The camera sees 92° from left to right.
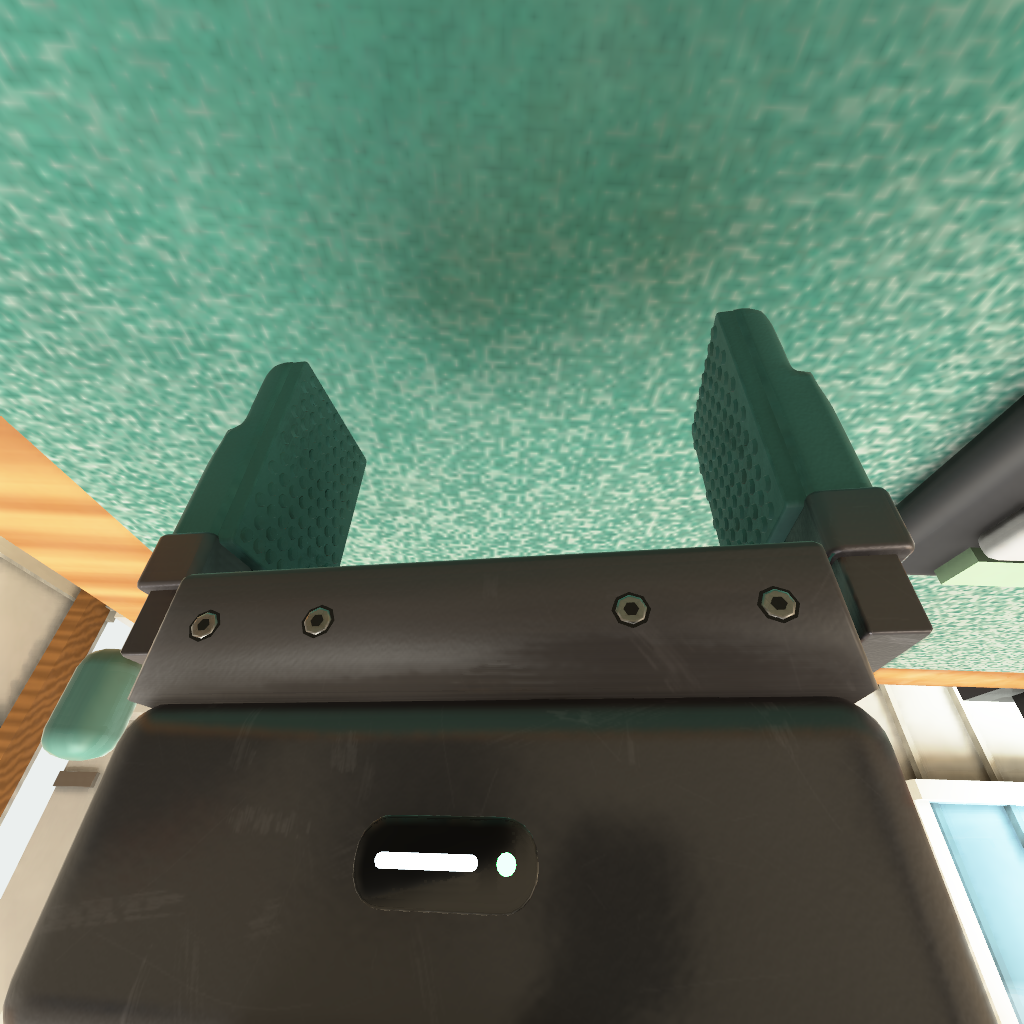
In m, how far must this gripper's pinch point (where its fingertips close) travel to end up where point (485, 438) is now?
0.09

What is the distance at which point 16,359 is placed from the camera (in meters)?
0.18

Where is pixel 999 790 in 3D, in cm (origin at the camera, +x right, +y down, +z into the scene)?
(167.6, 95.7, 168.0)

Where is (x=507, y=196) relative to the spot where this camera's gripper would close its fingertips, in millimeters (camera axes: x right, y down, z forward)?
(-1, -57, 7)

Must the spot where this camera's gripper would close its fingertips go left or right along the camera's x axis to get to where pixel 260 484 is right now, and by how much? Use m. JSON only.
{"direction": "left", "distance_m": 0.051}

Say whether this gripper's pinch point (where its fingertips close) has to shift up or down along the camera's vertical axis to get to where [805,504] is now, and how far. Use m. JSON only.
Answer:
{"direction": "down", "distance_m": 0.029}

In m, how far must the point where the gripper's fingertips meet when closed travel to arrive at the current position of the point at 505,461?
0.10

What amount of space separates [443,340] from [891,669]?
0.52 metres

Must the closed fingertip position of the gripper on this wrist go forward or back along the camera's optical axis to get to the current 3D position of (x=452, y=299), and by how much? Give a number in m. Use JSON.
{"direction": "forward", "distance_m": 0.032}

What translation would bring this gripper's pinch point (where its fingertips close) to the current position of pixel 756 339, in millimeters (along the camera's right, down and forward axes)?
(49, -5, -30)

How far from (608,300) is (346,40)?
0.303 feet

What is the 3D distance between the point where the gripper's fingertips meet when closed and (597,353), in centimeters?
6.4

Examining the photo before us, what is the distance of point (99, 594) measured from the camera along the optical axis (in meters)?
0.36

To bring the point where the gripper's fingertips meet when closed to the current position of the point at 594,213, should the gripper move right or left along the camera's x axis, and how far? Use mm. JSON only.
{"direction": "right", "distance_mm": 23}

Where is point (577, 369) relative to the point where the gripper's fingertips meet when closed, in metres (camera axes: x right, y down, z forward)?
(0.024, -0.023, 0.054)

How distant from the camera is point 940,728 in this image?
191.6cm

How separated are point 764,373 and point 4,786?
100.20 inches

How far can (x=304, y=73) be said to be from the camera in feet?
0.38

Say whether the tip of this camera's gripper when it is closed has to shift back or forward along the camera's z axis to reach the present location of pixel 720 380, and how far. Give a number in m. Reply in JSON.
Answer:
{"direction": "back", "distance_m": 0.022}

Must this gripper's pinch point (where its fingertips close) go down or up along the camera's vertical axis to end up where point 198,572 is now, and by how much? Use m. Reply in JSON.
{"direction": "down", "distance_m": 0.040}
